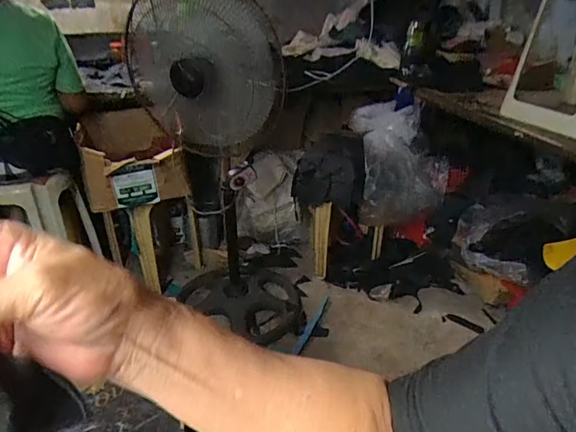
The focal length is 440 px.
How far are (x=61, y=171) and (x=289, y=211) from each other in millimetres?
883

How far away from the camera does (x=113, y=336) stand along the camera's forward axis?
0.228m

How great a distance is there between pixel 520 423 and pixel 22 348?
0.260m

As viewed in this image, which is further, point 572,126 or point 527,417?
point 572,126

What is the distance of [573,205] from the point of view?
4.640 ft

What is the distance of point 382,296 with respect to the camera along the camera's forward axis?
1.658 metres

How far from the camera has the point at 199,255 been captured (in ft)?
6.333

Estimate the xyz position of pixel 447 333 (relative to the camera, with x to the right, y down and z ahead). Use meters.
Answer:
(0.532, 0.392, 1.452)

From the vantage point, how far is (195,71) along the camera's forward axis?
1.171 metres

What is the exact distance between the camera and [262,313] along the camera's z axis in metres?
1.625

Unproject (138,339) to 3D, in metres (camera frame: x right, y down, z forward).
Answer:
(-0.082, 0.068, 0.239)

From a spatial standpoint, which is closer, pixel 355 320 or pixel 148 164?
pixel 148 164

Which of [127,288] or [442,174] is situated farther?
[442,174]

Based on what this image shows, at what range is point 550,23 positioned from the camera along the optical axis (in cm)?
122.3

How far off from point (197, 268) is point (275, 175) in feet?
1.761

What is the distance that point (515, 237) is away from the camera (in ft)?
4.767

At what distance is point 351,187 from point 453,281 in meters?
0.551

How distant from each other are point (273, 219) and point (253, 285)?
1.178 ft

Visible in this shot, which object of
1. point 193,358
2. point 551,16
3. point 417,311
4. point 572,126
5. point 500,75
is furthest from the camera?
point 417,311

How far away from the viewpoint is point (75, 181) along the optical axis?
5.032ft

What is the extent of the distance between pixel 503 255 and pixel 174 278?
4.202ft

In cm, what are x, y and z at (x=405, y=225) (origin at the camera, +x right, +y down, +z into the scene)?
(47.1, 3.7, 174.7)

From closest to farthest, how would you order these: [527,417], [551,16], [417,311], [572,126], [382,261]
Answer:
1. [527,417]
2. [572,126]
3. [551,16]
4. [417,311]
5. [382,261]
